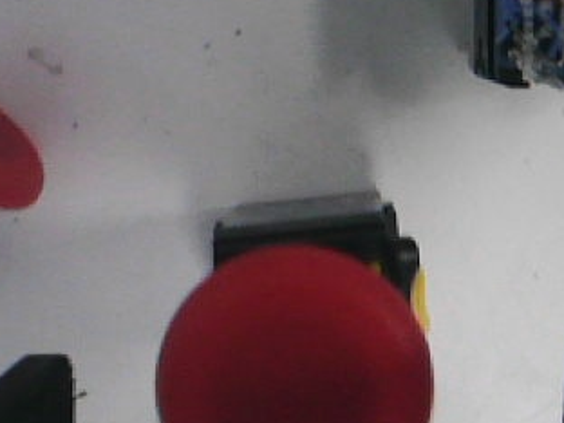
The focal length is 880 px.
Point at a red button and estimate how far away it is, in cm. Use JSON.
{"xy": [297, 360], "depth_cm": 12.2}
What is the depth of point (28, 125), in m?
0.191
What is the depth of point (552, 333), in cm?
19.7
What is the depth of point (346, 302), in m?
0.122
